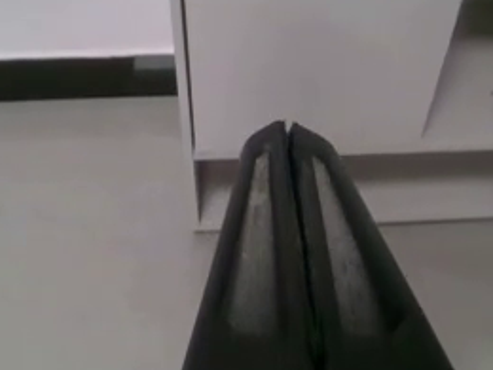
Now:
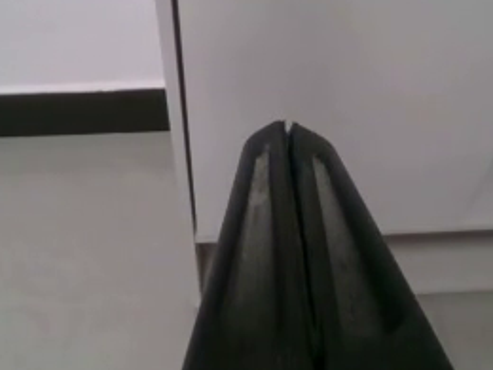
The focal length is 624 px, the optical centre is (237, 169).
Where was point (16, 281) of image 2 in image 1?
[41, 213]
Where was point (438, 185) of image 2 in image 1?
[396, 102]
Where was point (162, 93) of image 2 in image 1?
[171, 60]
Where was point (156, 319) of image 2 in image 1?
[163, 242]
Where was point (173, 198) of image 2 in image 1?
[177, 147]
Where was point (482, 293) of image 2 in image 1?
[446, 221]
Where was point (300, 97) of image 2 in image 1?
[280, 15]
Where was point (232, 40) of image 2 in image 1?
out of view
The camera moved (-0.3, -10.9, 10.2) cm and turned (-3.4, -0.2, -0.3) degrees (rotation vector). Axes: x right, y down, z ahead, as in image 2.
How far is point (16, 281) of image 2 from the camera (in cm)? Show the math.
Match in image 1: (41, 213)
Lens distortion: small
Corrected for the turn = (41, 213) rotated by (3.4, 0.2, 0.3) degrees = (44, 175)
Parallax in y = 175 − 281 = -106 px
Pixels from centre = 175 − 169 = 6 px
Depth = (focal length × move down − pixels from centre × move ahead) ÷ parallax = (624 × (-10.9) − 6 × 10.2) ÷ (-106) = (-6801.6 − 61.2) ÷ (-106) = -6862.8 ÷ (-106) = 64.7 cm
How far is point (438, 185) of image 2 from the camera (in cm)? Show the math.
Match in image 1: (396, 102)
Lens distortion: small
Corrected for the turn = (396, 102) rotated by (3.4, 0.2, 0.3) degrees = (400, 65)
Parallax in y = 65 − 185 = -120 px
Pixels from centre = 65 − 169 = -104 px
Depth = (focal length × move down − pixels from centre × move ahead) ÷ parallax = (624 × (-10.9) − (-104) × 10.2) ÷ (-120) = (-6801.6 − (-1060.8)) ÷ (-120) = -5740.8 ÷ (-120) = 47.8 cm
